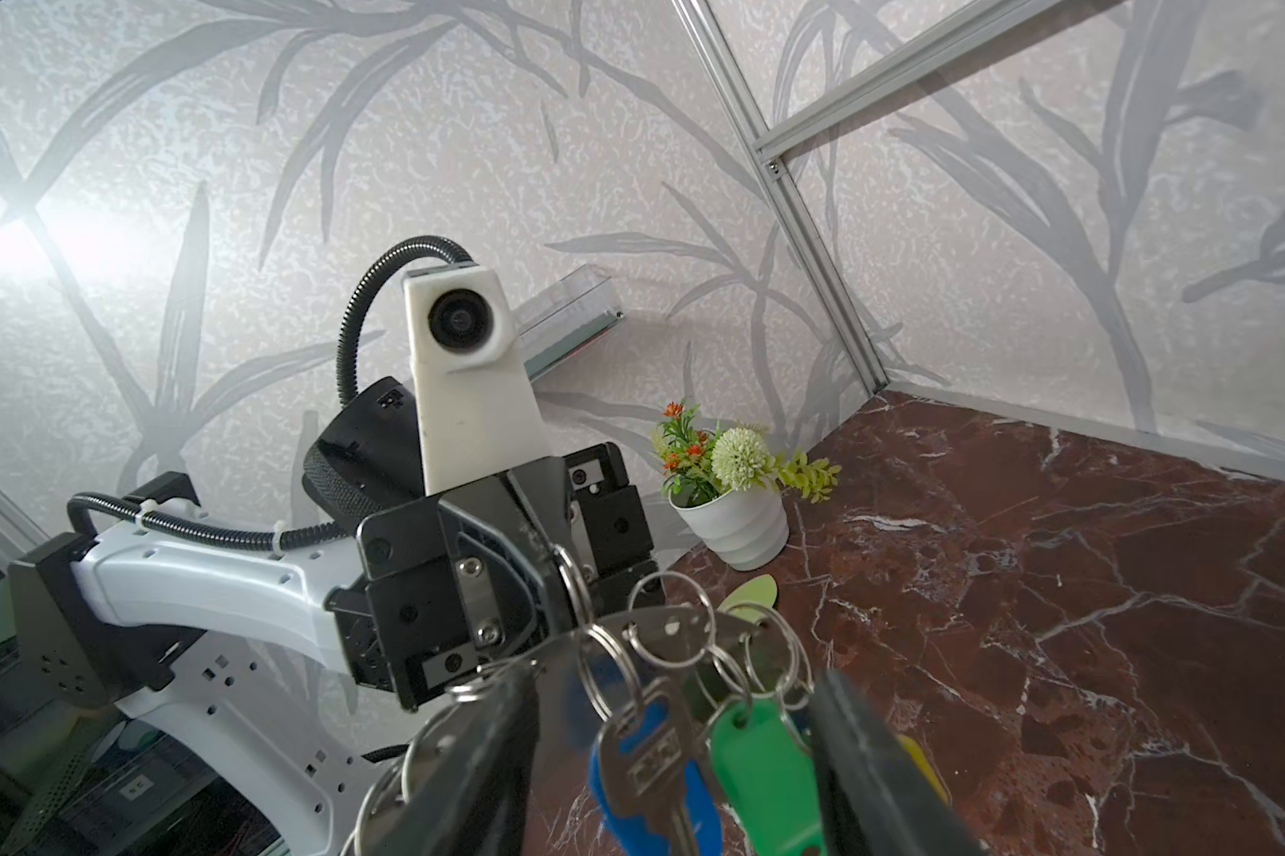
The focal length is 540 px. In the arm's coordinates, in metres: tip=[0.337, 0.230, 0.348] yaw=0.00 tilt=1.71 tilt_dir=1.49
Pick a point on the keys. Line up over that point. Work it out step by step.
Keys: at (671, 763)
Where the gripper would land: (756, 832)
Error right in the picture ≈ -0.011 m
Error up in the picture ≈ 0.009 m
Picture right, in the arm's axes = (cos(yaw), sin(yaw)) = (cos(0.00), sin(0.00)) = (1.000, 0.000)
Picture up, in the arm's axes = (-sin(yaw), cos(yaw)) = (0.000, 1.000)
Move = error right × picture right + error up × picture up = -0.011 × (1.000, 0.000) + 0.009 × (0.000, 1.000) = (-0.011, 0.009) m
Goal = tip + move = (0.337, 0.230) + (-0.011, 0.009) = (0.326, 0.239) m
Distance to move = √((-0.011)² + 0.009²) = 0.014 m
Lined up already (within 0.02 m)? 0.014 < 0.02, so yes
